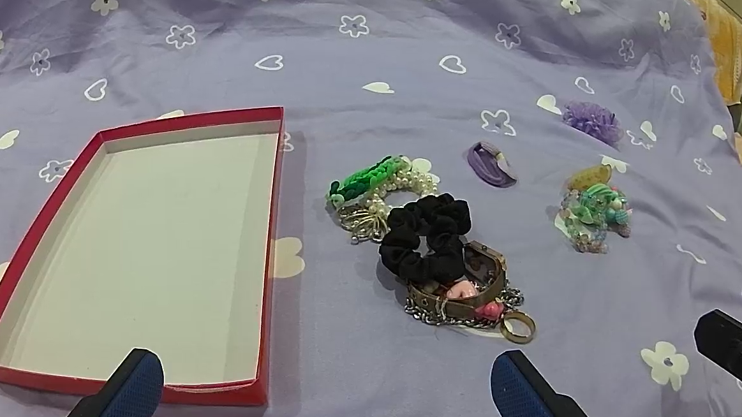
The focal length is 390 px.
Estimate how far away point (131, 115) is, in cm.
41.9
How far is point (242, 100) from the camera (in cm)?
42.1
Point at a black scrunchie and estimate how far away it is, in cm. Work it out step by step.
Location: (435, 217)
Endpoints: (386, 233), (462, 242)
Span in pixels = sqrt((462 - 386)^2 + (242 - 233)^2) = 77 px
Actual span ≈ 5.1 cm
Depth = focal length * actual span / span in pixels = 390 * 5.1 / 77 = 25.8 cm
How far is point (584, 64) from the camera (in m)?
0.51
